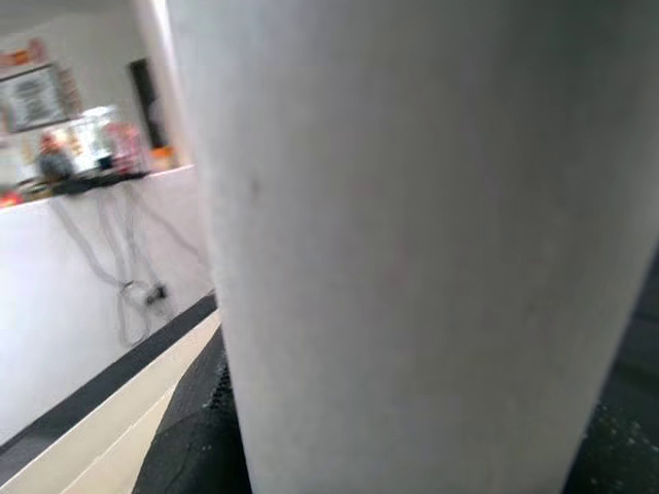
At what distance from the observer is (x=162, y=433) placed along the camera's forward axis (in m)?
0.065

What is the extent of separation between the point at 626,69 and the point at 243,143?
0.039 metres

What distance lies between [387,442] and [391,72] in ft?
0.151

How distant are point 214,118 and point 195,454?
4.8cm

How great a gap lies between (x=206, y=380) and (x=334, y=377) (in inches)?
1.08

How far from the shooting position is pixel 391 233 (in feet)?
0.151

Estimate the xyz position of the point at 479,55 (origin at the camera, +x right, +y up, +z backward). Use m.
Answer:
(0.014, 0.018, -0.039)

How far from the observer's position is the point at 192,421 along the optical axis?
0.065m

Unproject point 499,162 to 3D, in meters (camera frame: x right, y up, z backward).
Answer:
(0.018, 0.008, -0.042)

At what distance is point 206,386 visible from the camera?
0.069 m

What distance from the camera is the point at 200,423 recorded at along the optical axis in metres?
0.065

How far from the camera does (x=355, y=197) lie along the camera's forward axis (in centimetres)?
4.5

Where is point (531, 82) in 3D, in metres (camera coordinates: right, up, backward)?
(0.020, 0.015, -0.040)

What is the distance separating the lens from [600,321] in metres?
0.052

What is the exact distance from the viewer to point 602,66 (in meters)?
0.039

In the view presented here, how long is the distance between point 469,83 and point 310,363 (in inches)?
1.48

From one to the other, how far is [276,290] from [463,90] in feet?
0.102

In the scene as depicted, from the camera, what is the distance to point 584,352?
53 millimetres
